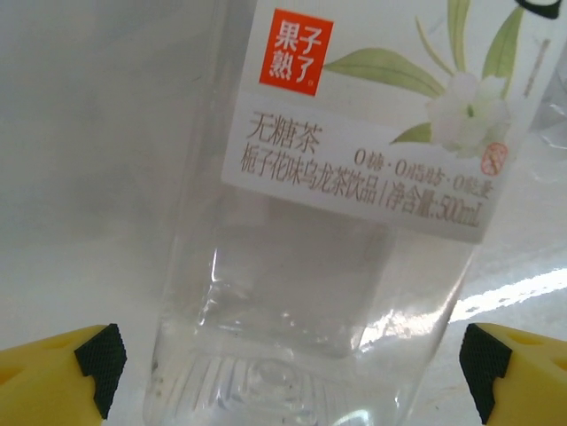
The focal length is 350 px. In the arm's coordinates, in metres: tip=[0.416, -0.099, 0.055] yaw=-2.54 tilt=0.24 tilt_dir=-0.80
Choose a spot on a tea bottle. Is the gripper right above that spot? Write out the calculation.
Tea bottle: at (300, 285)
Spot straight below the gripper: (293, 287)
Error right in the image ≈ 0.003 m
Error up in the image ≈ 0.001 m
Image right, in the arm's axes = (cos(yaw), sin(yaw)) = (cos(-2.54), sin(-2.54)) = (-0.824, -0.566)
Image up, in the arm's axes = (-sin(yaw), cos(yaw)) = (0.566, -0.824)
Move = error right × image right + error up × image up = 0.003 × (-0.824, -0.566) + 0.001 × (0.566, -0.824) = (-0.002, -0.003) m
New position = tip + move = (0.416, -0.099) + (-0.002, -0.003) = (0.414, -0.102) m
Length of the move = √((-0.002)² + (-0.003)²) = 0.004 m
Lined up (within 0.02 m)? 0.004 < 0.02, so yes
